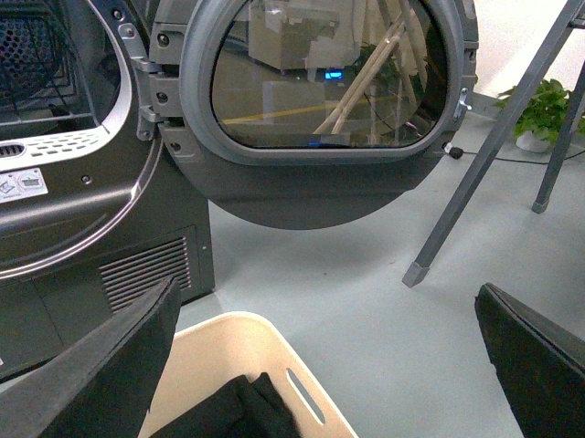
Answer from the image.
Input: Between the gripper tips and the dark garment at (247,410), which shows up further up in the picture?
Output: The gripper tips are further up in the picture.
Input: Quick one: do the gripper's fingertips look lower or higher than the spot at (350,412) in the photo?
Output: The gripper's fingertips are higher in the photo.
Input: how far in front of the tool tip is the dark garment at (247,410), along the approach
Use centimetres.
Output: Estimated 19.3 cm.
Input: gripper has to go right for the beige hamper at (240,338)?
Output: No.
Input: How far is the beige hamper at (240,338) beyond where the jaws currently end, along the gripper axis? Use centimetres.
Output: Still 25.2 cm.
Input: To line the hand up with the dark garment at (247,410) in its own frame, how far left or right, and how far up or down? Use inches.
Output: The alignment correction needed for the dark garment at (247,410) in the gripper's frame is 2.6 in left and 14.0 in down.
